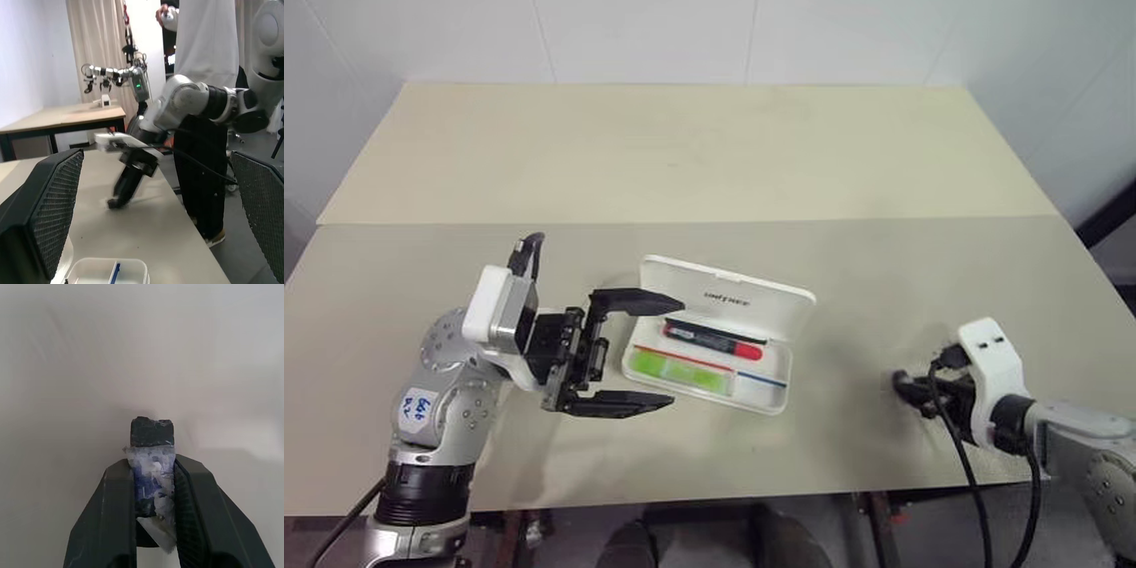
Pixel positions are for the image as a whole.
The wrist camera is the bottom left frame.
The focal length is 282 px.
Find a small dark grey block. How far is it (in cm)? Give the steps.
Location: (152, 432)
Edge pixels: (130, 431), (173, 431)
Size in pixels = 173 - 130 = 43 px
Real size ≈ 1.4 cm
Depth = focal length · real size / size in pixels = 282 · 1.4 / 43 = 9.2 cm
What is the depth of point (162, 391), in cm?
12.6
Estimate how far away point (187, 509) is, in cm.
7.1
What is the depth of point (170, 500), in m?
0.084
